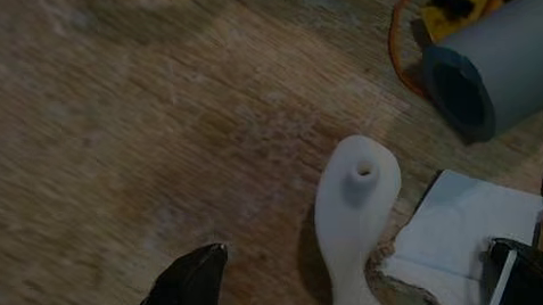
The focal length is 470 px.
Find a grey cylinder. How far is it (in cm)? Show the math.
Position in the image: (517, 60)
Edges: (486, 16), (539, 110)
Span in pixels = √((539 − 486)² + (110 − 16)²) = 108 px
Real span ≈ 2.5 cm
Depth = focal length × real span / span in pixels = 470 × 2.5 / 108 = 10.9 cm
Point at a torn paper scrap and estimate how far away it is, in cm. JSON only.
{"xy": [466, 211], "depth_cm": 11.4}
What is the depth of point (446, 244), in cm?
11.2
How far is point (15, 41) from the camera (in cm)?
13.4
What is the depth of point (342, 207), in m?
0.106
